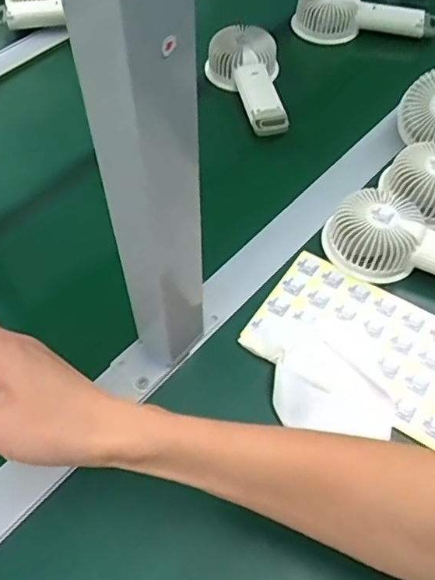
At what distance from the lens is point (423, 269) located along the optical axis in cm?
49.4

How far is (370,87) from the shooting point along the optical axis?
86.7cm

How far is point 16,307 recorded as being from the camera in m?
0.945

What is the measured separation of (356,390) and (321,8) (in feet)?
1.717

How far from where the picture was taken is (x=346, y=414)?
0.430 metres

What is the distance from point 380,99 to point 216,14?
1.335ft

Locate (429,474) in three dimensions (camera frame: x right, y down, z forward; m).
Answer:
(0.121, 0.105, 0.320)

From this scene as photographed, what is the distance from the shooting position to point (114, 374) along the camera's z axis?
0.453 meters

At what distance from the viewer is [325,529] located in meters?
0.328

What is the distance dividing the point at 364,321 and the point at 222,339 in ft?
0.407

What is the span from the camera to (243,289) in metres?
0.505

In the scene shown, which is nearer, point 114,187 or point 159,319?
point 114,187

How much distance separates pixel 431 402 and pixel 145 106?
32.5cm

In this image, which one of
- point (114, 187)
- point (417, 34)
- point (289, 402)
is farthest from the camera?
point (417, 34)

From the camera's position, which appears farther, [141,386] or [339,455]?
[141,386]

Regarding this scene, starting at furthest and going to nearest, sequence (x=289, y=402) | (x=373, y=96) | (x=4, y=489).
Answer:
(x=373, y=96) > (x=289, y=402) > (x=4, y=489)

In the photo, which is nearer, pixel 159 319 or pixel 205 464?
pixel 205 464

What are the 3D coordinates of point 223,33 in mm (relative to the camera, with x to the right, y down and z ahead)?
(7, -310, 658)

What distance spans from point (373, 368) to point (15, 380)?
0.913ft

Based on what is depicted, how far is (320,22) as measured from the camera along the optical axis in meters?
0.714

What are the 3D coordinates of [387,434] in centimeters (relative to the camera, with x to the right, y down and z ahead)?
(13.0, 11.0, 42.6)

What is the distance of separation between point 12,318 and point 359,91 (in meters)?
0.692

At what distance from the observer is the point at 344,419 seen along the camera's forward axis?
42.9 cm
